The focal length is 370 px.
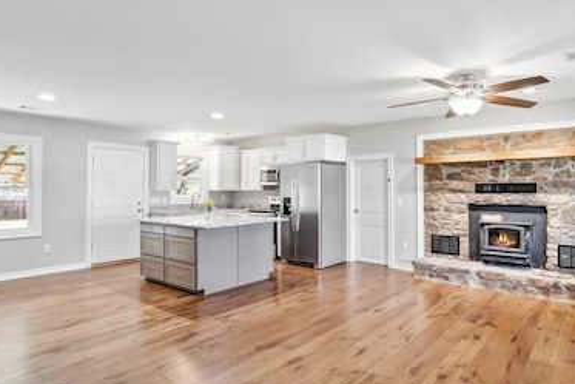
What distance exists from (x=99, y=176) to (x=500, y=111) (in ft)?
21.6

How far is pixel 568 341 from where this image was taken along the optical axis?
2.72 meters

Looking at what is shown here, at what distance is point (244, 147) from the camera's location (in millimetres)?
8615

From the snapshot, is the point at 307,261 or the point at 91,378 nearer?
the point at 91,378

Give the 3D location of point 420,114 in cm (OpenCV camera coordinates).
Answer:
(205, -117, 526)

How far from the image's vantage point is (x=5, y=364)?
3236 mm

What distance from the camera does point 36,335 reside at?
3.81m

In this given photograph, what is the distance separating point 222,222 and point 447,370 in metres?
3.34

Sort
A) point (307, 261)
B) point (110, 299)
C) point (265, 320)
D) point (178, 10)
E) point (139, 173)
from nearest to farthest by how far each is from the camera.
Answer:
point (178, 10) < point (265, 320) < point (110, 299) < point (307, 261) < point (139, 173)

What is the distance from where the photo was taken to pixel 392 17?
2293mm

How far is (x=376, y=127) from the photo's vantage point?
6.13m

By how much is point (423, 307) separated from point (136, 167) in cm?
584

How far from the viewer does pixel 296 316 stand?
3.82m

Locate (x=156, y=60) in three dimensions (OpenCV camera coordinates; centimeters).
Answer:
(-107, -114, 349)

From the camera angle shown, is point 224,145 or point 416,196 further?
point 224,145

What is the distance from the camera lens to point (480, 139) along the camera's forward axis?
4846 mm

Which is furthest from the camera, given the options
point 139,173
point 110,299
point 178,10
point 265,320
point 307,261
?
point 139,173

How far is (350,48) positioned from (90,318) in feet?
12.1

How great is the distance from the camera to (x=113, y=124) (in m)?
6.86

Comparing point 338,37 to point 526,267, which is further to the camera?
point 526,267

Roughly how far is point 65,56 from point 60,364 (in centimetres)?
244

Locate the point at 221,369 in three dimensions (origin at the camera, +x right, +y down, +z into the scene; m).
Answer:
(-0.43, 1.29, 2.83)

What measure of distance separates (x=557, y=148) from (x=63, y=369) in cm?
533
